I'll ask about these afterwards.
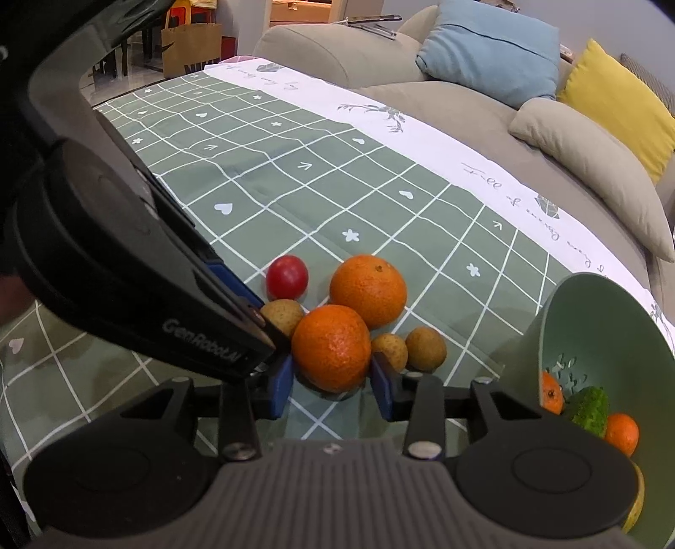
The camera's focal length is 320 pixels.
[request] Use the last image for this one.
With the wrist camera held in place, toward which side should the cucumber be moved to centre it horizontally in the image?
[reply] left
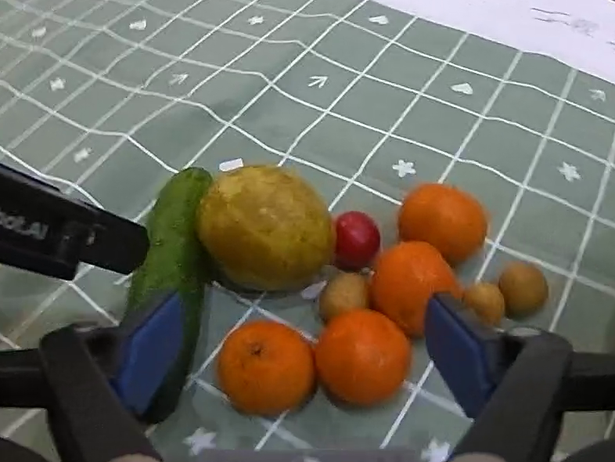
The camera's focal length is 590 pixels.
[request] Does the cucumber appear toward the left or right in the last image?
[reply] left
